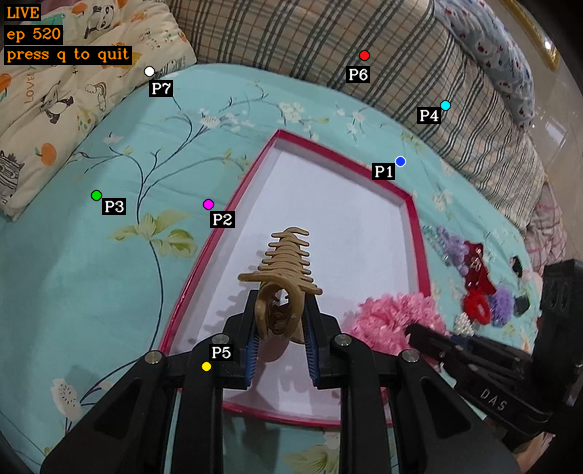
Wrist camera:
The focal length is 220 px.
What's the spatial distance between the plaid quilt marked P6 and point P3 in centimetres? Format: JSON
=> {"value_cm": 47.4}
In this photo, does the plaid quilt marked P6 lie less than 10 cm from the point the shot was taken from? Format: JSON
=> {"value": false}
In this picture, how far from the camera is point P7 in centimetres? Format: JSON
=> {"value_cm": 23.9}
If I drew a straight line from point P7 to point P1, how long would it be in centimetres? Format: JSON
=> {"value_cm": 45.8}
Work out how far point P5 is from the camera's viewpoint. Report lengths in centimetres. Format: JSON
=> {"value_cm": 6.3}
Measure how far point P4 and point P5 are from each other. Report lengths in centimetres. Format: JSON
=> {"value_cm": 58.4}
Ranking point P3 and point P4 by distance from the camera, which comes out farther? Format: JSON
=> {"value": "point P4"}
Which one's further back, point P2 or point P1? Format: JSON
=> {"value": "point P1"}
